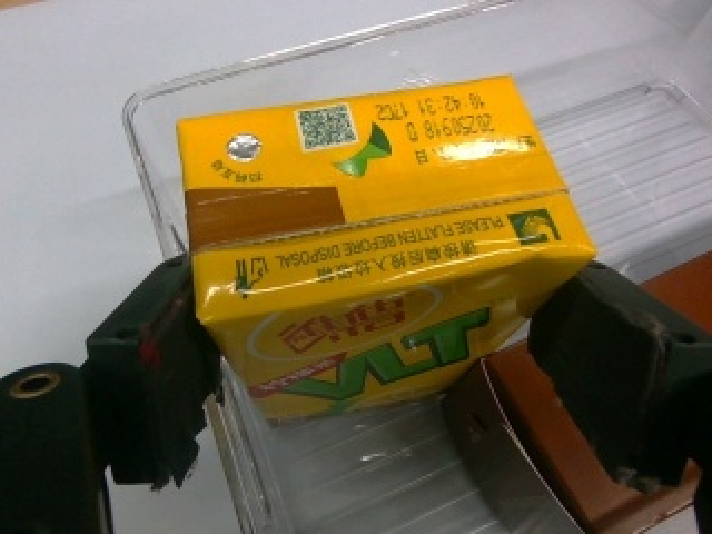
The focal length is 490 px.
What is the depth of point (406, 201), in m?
0.070
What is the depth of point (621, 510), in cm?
10.6
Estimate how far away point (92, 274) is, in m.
0.203
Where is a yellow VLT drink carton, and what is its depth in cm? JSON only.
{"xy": [388, 232], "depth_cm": 6.8}
